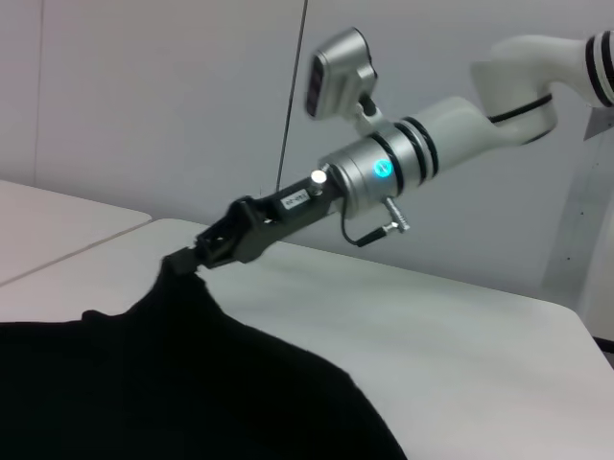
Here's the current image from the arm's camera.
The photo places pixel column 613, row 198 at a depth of 174.8 cm.
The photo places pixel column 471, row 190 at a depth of 79.6 cm.
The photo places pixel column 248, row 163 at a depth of 84.9 cm.
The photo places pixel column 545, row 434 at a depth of 44.5 cm.
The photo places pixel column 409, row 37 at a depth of 77.1 cm.
